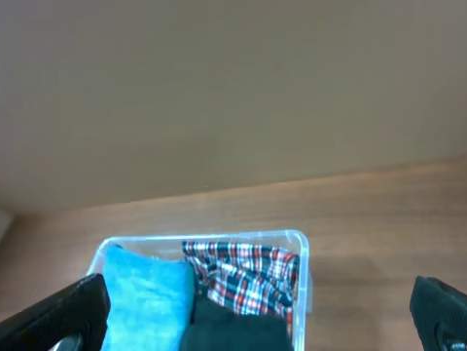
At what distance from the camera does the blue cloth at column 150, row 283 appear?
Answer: 0.493 m
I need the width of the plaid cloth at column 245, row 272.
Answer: 0.100 m
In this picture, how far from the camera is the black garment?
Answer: 0.394 m
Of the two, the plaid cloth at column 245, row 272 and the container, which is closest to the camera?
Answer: the plaid cloth
